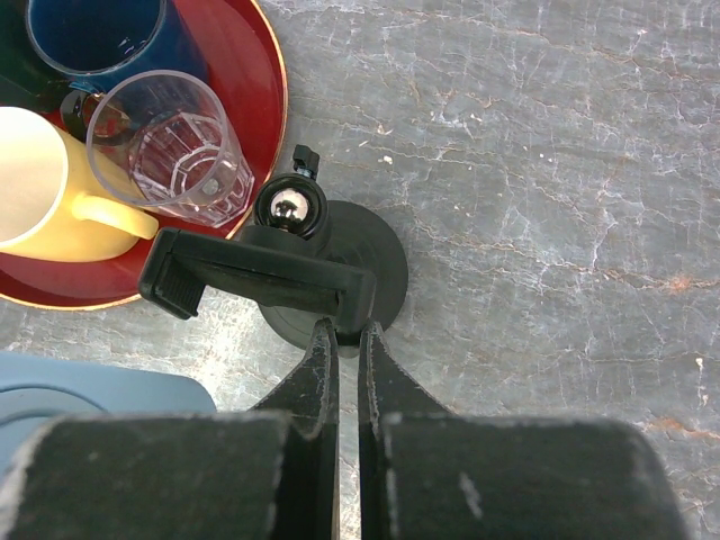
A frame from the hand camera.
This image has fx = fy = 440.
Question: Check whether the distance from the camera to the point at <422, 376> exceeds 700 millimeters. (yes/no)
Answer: No.

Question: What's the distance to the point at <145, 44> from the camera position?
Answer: Roughly 265 millimeters.

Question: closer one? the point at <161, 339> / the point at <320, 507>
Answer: The point at <320, 507>.

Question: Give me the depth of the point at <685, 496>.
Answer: Roughly 296 millimeters.

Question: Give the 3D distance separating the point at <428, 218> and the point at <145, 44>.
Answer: Roughly 218 millimeters.

